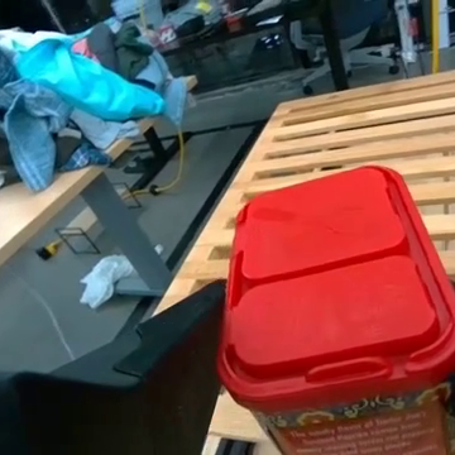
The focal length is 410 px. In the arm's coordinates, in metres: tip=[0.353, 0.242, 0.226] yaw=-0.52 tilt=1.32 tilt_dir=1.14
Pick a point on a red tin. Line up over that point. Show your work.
Red tin: at (340, 273)
Where the gripper would land: (324, 303)
Offset right in the image ≈ 0.008 m
Offset up in the image ≈ -0.010 m, ignoring height (the point only appears above the landing spot because of the viewpoint)
Image right, in the arm's axes = (cos(yaw), sin(yaw)) = (cos(-0.52), sin(-0.52)) = (0.868, -0.497)
Image up, in the arm's axes = (-sin(yaw), cos(yaw)) = (0.497, 0.868)
Move = offset right × image right + offset up × image up = 0.008 × (0.868, -0.497) + (-0.010) × (0.497, 0.868) = (0.002, -0.013) m
New position = tip + move = (0.353, 0.242) + (0.002, -0.013) = (0.355, 0.229) m
Distance to move = √(0.002² + (-0.013)²) = 0.013 m
Already lined up (within 0.02 m)? 0.013 < 0.02, so yes
